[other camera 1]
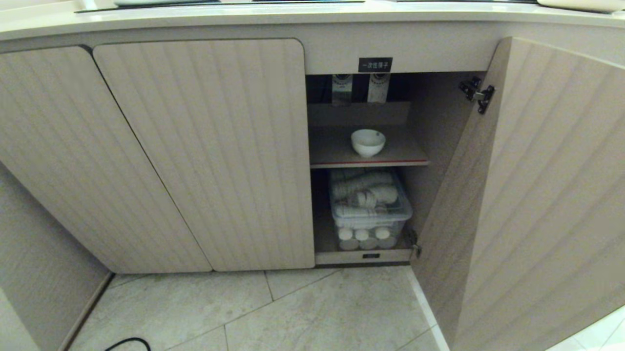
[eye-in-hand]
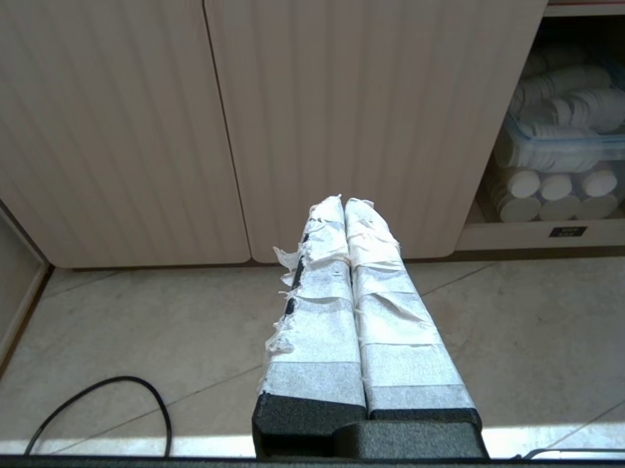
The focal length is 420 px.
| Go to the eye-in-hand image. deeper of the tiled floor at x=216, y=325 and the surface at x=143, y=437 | The tiled floor at x=216, y=325. |
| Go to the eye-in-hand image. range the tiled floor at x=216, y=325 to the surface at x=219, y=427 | 20.3cm. |
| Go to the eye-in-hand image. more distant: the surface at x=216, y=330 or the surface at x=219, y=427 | The surface at x=216, y=330. |
